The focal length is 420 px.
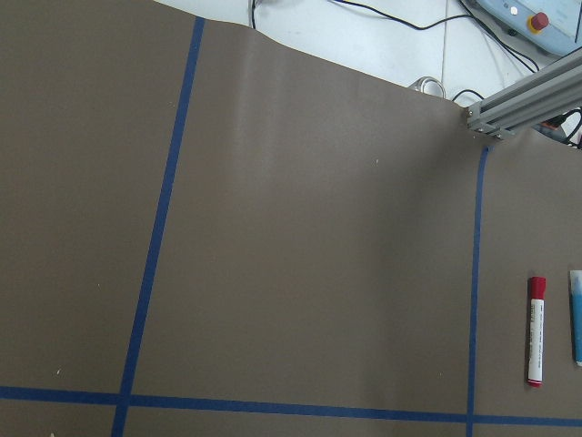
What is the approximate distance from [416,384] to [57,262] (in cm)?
40.7

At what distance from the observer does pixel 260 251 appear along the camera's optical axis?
1.482 feet

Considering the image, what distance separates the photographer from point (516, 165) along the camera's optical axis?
1.965ft

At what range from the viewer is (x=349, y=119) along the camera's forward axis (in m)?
0.51

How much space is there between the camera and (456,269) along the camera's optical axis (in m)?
0.54

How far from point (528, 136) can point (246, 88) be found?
1.381 feet

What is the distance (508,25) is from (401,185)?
1.485 feet

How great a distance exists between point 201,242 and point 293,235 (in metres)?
0.10

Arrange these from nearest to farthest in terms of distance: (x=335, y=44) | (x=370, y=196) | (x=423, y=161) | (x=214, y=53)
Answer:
1. (x=214, y=53)
2. (x=370, y=196)
3. (x=423, y=161)
4. (x=335, y=44)

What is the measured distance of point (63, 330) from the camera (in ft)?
1.24

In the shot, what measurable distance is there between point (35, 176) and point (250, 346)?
0.26 m

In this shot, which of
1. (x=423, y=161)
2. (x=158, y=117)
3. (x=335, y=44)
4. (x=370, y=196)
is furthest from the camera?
(x=335, y=44)

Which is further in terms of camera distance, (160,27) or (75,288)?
(160,27)

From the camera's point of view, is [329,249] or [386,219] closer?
[329,249]

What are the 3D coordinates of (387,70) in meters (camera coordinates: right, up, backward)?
(0.155, 0.239, -0.674)

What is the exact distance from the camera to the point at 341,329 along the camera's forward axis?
18.58 inches

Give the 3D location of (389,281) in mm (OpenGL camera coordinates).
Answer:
(117, -73, -502)

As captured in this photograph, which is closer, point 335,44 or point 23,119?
point 23,119

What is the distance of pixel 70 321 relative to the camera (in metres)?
0.38

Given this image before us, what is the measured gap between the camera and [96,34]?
423 millimetres

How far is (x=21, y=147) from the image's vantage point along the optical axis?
0.39 meters

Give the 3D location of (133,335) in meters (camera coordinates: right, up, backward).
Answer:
(-0.149, -0.108, -0.398)

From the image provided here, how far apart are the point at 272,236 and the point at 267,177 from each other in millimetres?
65
